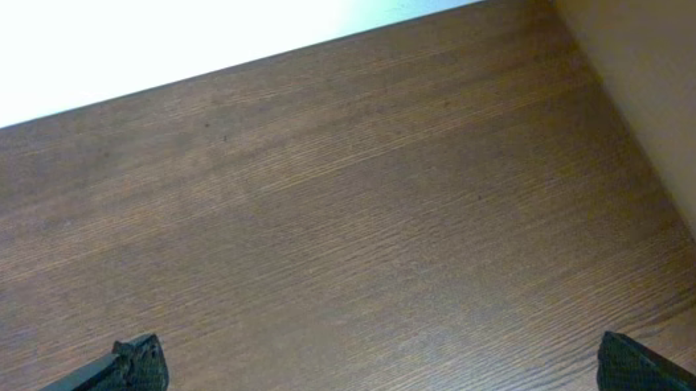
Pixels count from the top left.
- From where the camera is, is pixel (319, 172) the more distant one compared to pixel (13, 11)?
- Yes.
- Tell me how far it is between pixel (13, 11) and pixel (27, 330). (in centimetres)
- Roughly 25.3 cm.
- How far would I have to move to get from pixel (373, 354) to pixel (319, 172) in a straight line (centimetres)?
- They're about 18.3 cm apart.
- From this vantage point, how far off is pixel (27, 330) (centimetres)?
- Around 37.1 cm.
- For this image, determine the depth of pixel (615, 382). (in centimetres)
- Roughly 8.4 cm from the viewpoint.
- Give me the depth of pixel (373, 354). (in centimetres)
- I'd say 38.3 cm.
